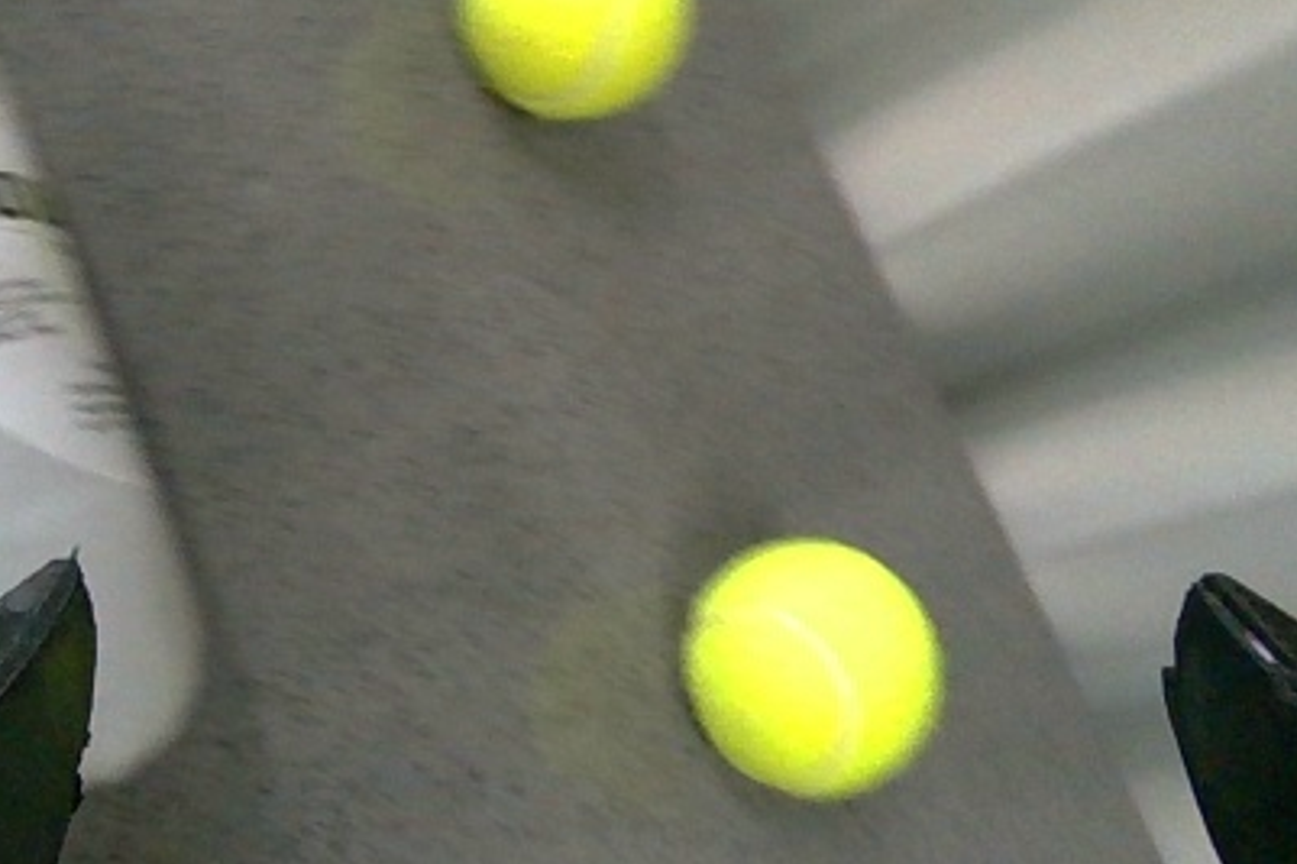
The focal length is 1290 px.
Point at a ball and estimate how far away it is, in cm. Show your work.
Pixel: (813, 664)
Opposite edges: (717, 573), (907, 763)
Apparent size = √((907 - 717)² + (763 - 573)²) = 269 px
True size ≈ 7.0 cm
Distance = focal length × true size / apparent size = 1290 × 7.0 / 269 = 33.6 cm
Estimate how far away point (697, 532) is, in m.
0.431
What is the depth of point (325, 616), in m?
0.324
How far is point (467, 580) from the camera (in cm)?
35.9
